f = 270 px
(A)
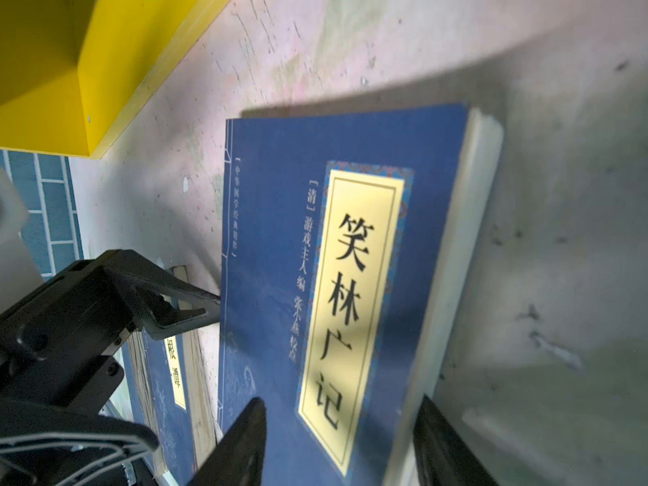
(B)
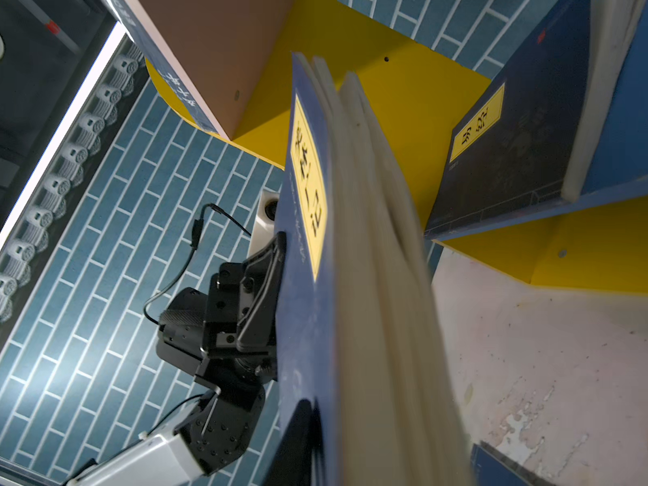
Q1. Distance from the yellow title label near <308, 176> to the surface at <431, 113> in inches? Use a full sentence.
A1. In the real scene, the surface at <431, 113> and the yellow title label near <308, 176> are separated by 11.1in, point to point.

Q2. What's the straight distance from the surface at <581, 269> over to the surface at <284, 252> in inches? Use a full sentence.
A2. The surface at <284, 252> lies at a distance from the surface at <581, 269> of about 11.8in.

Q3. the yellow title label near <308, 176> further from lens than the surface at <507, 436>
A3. No

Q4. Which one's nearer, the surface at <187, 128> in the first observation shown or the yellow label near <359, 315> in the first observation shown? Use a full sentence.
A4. The surface at <187, 128> in the first observation shown and the yellow label near <359, 315> in the first observation shown differ in depth, and the closer of them is the yellow label near <359, 315> in the first observation shown.

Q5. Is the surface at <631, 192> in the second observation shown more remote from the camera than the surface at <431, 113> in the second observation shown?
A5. No

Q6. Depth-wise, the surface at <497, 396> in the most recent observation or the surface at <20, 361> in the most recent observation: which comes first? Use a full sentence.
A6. Comparing the surface at <497, 396> in the most recent observation and the surface at <20, 361> in the most recent observation, the smaller distance from the camera belongs to the surface at <497, 396> in the most recent observation.

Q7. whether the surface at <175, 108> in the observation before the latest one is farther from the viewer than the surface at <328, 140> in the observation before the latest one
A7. Yes

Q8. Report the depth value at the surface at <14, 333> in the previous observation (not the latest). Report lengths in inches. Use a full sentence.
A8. The camera sees the surface at <14, 333> in the previous observation (not the latest) at a depth of 4.9in.

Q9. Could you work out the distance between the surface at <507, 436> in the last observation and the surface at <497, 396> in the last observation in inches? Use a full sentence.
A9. The real-world distance between the surface at <507, 436> in the last observation and the surface at <497, 396> in the last observation is approximately 1.7in.

